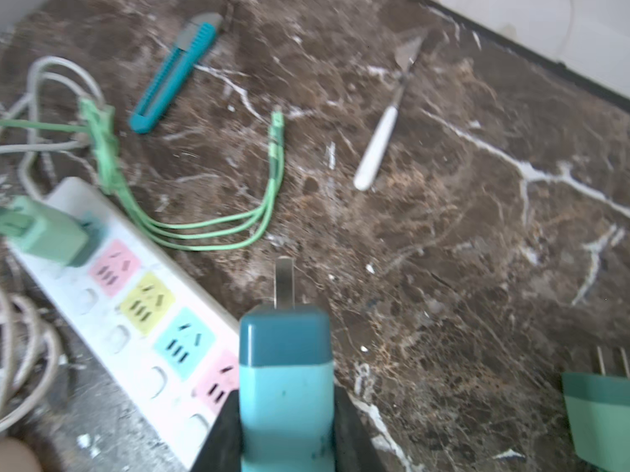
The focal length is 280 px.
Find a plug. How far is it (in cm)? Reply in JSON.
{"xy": [52, 238], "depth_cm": 19.5}
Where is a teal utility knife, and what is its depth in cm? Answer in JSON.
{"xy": [197, 35], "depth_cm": 31.2}
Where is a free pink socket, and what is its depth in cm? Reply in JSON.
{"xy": [113, 269], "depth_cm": 22.1}
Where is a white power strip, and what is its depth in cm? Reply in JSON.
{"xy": [158, 332], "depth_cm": 20.0}
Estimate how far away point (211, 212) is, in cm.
25.9
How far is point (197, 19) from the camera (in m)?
0.32
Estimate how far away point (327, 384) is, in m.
0.08
